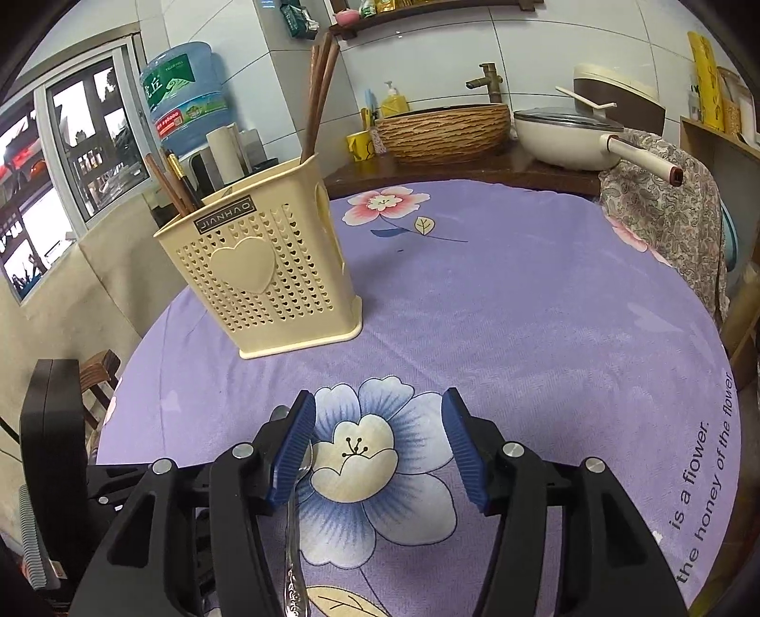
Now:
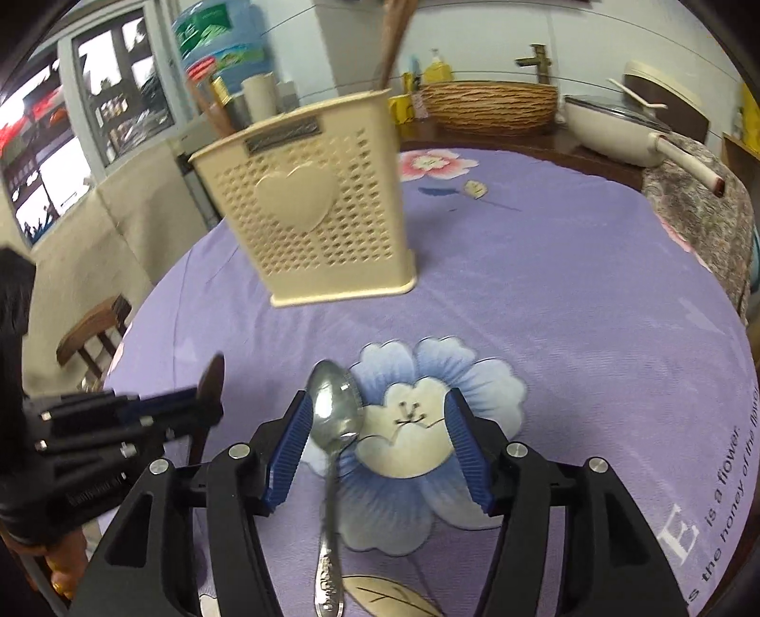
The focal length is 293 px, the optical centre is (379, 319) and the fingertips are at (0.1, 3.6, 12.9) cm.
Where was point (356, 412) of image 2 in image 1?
[310, 448]
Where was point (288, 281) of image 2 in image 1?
[250, 336]
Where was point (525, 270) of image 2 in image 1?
[465, 303]
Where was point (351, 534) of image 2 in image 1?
[310, 550]
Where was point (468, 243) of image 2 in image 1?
[413, 282]
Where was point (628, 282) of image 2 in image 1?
[572, 298]
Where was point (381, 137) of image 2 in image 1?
[305, 208]
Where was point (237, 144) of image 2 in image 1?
[189, 224]
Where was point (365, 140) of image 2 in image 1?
[292, 212]
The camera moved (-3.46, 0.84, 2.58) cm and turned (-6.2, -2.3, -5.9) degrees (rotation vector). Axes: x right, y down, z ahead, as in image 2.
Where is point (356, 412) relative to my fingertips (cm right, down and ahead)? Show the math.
Match in image 1: (310, 448)
Lens distortion: too large to triangulate
Depth ≈ 16.0 cm
Right of the camera ≈ -1.3 cm
Down from the camera ≈ 5.3 cm
Offset = (right, down, depth) − fingertips = (-1.3, 5.3, 16.0) − (0.1, 3.6, 12.9) = (-1.4, 1.7, 3.1) cm
Between the fingers? no
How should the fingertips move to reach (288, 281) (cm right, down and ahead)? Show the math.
Match in image 1: (250, 336)
Lens distortion: too large to triangulate
Depth ≈ 23.9 cm
Right of the camera ≈ -7.7 cm
Down from the camera ≈ -3.2 cm
Offset = (right, down, depth) − fingertips = (-7.7, -3.2, 23.9) − (0.1, 3.6, 12.9) = (-7.8, -6.8, 11.0) cm
Between the fingers? no
